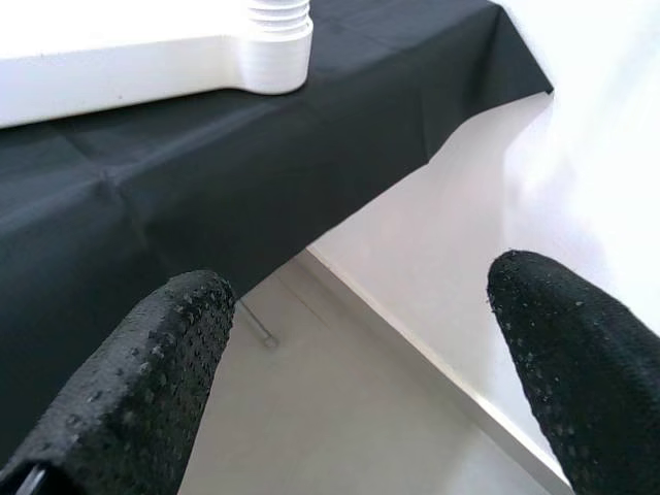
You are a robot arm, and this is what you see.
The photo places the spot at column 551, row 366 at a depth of 7.7 centimetres.
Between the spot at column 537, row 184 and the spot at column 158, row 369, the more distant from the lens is the spot at column 537, row 184.
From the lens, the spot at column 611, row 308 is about 7.2 centimetres away.
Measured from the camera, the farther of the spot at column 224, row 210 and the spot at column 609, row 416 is the spot at column 224, row 210.
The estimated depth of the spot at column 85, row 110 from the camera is 23.6 centimetres.
